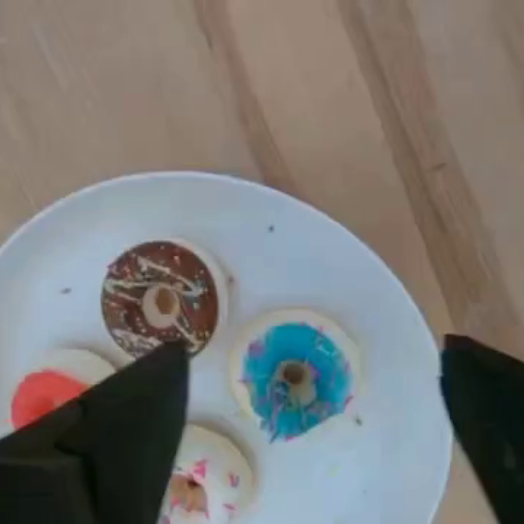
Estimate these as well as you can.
Which way is the white plate at (382, 315) from the fingertips, left or right, and how far?
1: left 1.3 inches 2: right 1.3 inches
2
If the hand keeps moving straight where it points, how far until the fingertips are level with the white plate at (382, 315)?
1: 2.4 inches 2: 4.4 inches 3: 8.0 inches
1
